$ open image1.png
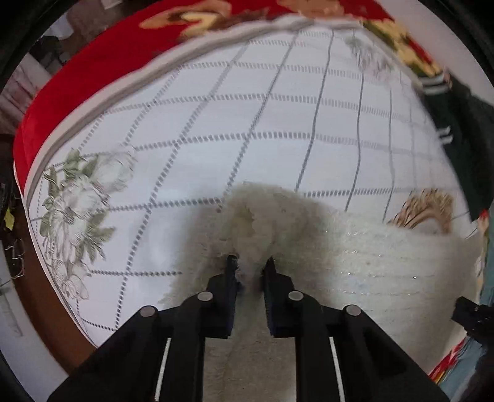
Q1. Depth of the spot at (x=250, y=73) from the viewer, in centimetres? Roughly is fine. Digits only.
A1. 11

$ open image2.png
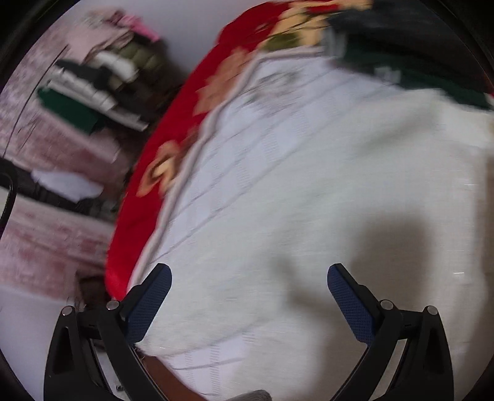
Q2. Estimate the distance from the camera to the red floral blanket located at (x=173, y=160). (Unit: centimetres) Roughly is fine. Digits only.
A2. 37

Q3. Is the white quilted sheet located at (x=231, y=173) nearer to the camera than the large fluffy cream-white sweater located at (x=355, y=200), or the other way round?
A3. large fluffy cream-white sweater

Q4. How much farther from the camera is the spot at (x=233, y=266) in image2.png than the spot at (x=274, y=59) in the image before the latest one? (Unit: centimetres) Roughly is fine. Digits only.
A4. 11

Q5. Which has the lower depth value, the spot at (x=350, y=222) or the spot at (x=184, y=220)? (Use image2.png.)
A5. spot at (x=350, y=222)

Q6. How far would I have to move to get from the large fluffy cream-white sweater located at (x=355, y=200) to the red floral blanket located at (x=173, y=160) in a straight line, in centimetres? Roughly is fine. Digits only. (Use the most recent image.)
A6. 35

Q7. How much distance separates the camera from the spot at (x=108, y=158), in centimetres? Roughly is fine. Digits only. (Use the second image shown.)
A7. 102

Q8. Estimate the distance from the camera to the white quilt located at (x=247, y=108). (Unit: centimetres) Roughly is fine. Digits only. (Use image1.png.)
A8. 10

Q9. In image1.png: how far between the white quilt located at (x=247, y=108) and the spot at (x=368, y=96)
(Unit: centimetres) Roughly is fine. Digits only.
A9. 11

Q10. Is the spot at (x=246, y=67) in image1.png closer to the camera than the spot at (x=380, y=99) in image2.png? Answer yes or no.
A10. yes

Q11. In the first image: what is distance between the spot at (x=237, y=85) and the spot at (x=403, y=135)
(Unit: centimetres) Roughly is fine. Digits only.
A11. 15

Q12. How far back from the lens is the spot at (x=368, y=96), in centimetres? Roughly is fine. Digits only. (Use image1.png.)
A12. 12

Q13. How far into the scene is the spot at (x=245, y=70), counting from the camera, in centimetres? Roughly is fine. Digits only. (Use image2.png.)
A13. 37

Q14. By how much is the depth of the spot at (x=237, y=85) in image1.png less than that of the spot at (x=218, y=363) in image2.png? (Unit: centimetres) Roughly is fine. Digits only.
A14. 8

